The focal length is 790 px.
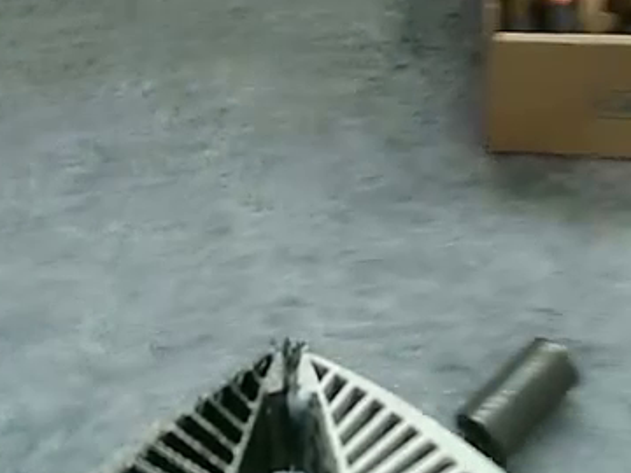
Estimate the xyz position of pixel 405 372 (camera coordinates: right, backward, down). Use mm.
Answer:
(27, -235, 41)

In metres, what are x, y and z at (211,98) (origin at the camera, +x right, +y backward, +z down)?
(-0.042, -0.321, -0.056)

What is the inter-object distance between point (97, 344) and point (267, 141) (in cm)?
10.2

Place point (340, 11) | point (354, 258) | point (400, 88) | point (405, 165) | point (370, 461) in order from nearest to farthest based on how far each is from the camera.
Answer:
point (370, 461) < point (354, 258) < point (405, 165) < point (400, 88) < point (340, 11)

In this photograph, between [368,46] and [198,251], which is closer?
[198,251]

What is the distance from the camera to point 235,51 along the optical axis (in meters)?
0.339

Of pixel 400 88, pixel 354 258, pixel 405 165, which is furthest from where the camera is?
pixel 400 88

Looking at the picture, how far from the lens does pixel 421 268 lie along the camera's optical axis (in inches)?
10.21

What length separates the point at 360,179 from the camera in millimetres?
287

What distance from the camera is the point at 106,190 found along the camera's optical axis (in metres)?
0.293

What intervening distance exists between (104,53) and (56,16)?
0.130 ft

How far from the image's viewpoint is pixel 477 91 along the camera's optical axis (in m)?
0.312

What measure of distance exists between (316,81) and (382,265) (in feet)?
0.324

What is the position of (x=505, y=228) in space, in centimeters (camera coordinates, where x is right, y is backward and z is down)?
(6.5, -26.7, -0.3)

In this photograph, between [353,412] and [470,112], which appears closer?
[353,412]

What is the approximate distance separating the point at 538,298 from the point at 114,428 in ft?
0.443

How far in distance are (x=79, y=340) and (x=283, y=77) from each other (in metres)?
0.137

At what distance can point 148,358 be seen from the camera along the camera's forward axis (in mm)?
246

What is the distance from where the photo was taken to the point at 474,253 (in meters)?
0.261

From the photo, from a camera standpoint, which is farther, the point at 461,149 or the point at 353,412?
the point at 461,149

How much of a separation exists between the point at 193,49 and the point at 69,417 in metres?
0.173

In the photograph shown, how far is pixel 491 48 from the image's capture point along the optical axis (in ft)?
0.841

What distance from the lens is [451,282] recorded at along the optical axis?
0.834ft
